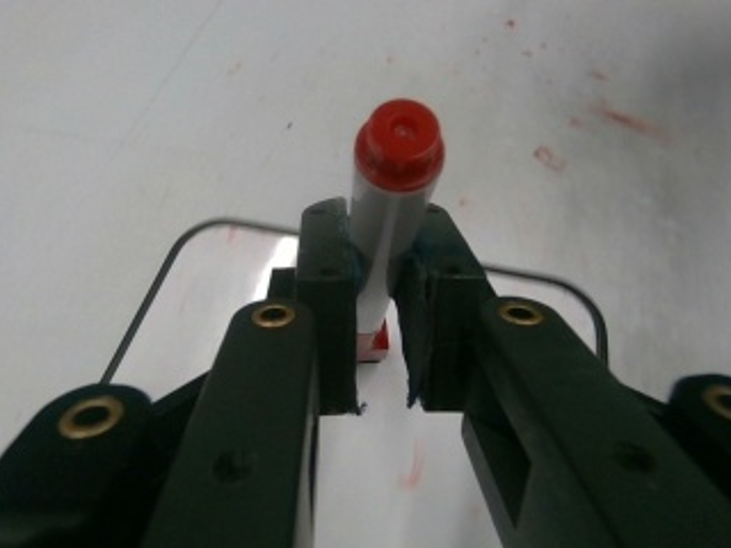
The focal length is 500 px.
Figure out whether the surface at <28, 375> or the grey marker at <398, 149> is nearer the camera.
the grey marker at <398, 149>
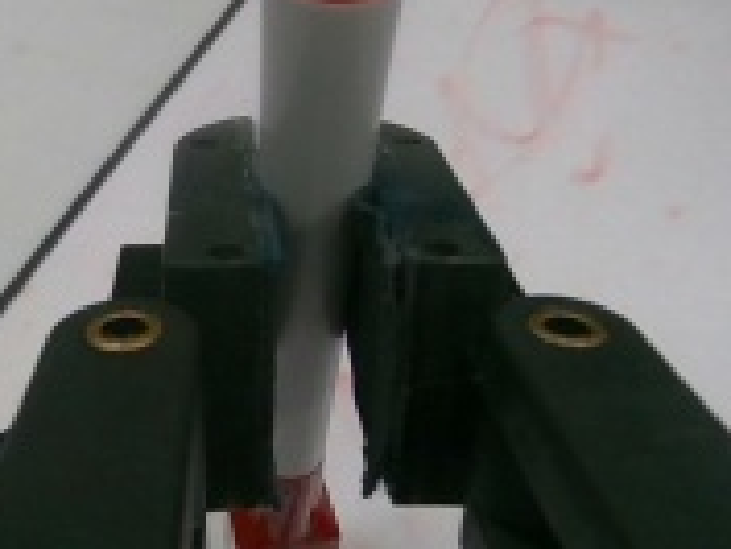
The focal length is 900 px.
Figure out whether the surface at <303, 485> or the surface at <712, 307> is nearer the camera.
the surface at <303, 485>
